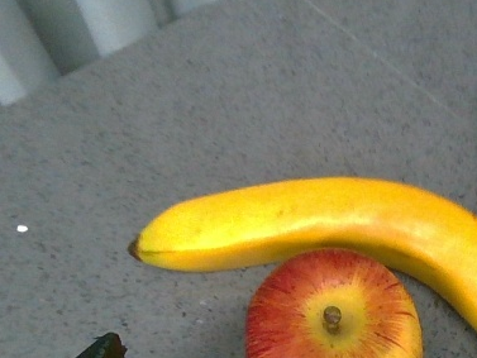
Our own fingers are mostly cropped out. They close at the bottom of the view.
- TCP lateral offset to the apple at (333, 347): right by 0.9 cm
